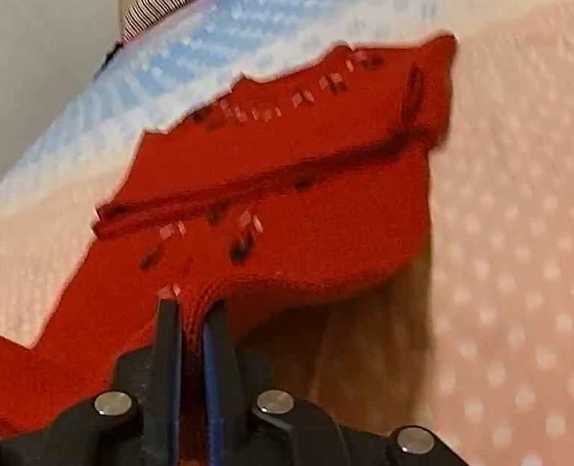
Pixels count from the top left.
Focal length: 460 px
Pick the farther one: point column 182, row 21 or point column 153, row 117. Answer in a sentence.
As for point column 182, row 21 and point column 153, row 117, the farther away is point column 182, row 21.
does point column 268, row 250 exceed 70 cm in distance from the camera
no
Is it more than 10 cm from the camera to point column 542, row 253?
yes
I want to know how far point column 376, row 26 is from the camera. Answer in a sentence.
The distance from the camera to point column 376, row 26 is 52.8 cm.
